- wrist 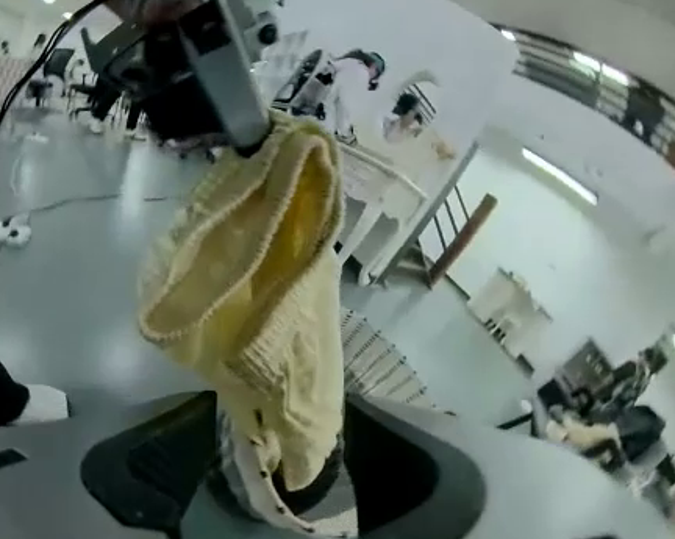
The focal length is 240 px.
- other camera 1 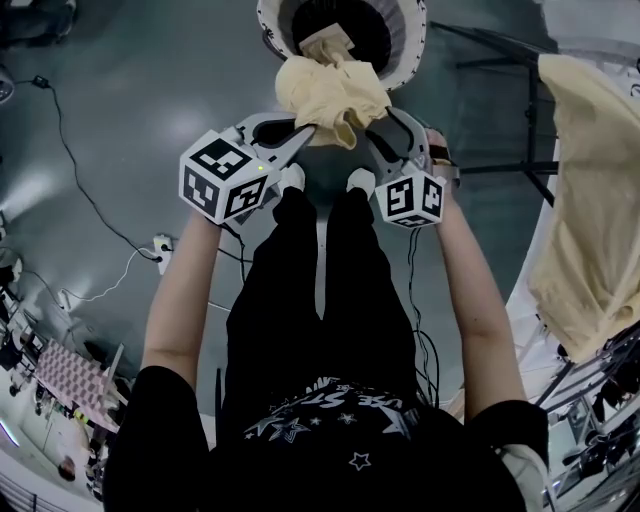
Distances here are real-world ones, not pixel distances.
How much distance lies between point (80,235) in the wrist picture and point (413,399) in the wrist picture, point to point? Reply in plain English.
Roughly 1.36 m in a straight line.

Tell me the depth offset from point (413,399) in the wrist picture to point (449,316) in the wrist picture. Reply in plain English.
Just about 2.03 m.

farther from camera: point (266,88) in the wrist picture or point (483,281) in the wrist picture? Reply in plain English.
Farther: point (483,281) in the wrist picture

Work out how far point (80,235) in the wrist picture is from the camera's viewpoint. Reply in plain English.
Roughly 0.65 m from the viewpoint.

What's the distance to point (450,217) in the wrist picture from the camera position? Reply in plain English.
Close to 2.95 m.

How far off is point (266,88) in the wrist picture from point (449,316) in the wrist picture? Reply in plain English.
roughly 3.51 m

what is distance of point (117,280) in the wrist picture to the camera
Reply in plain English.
Somewhere near 0.64 m.

